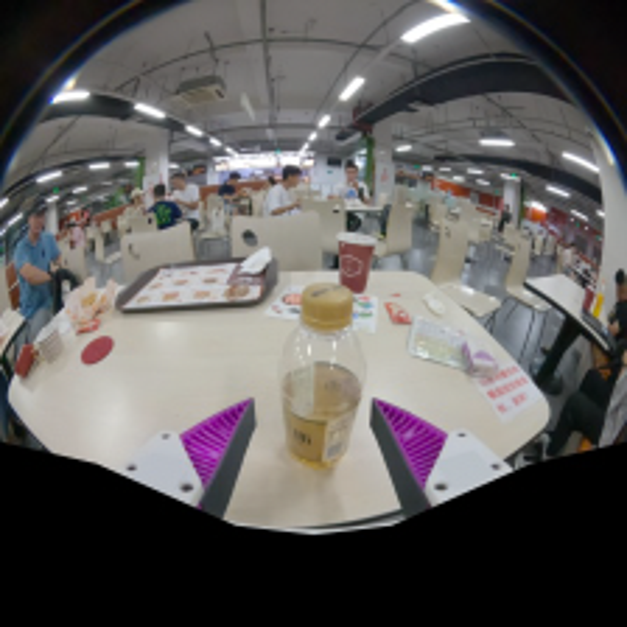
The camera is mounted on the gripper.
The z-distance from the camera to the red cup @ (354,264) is 0.515 metres.
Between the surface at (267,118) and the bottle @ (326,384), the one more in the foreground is the bottle @ (326,384).
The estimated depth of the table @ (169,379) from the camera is 0.297 metres.
